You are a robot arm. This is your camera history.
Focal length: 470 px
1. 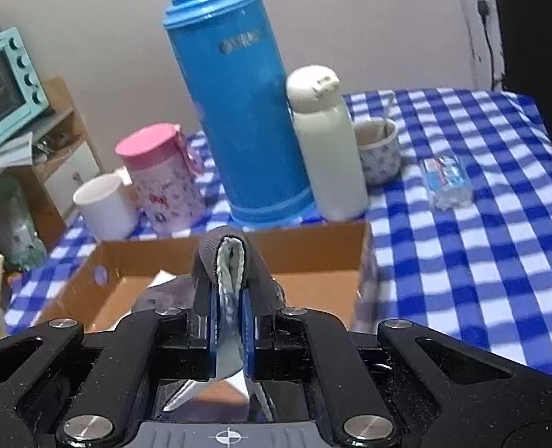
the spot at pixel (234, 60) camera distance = 518 millimetres.
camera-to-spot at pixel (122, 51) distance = 1300 millimetres.
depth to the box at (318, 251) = 506 millimetres.
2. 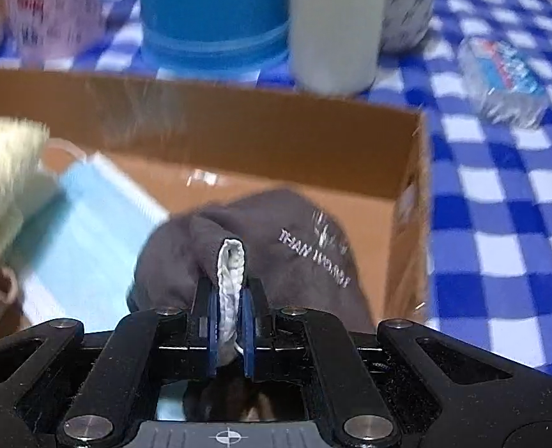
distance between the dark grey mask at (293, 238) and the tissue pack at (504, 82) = 242 millimetres.
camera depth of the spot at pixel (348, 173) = 257 millimetres.
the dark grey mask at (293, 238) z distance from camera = 161 millimetres.
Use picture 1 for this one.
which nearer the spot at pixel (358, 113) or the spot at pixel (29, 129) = The spot at pixel (358, 113).
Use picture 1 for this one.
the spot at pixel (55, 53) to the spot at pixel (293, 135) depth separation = 722 millimetres.
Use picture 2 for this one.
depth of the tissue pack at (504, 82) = 309 millimetres.
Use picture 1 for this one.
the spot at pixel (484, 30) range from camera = 910 millimetres.
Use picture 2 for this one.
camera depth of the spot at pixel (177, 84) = 238 millimetres.
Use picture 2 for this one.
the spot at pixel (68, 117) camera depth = 269 millimetres.
